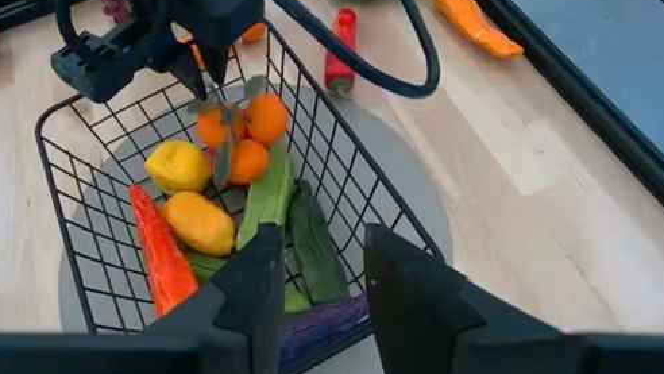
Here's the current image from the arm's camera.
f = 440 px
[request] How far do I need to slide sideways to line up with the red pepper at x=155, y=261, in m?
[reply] About 0.108 m left, I think.
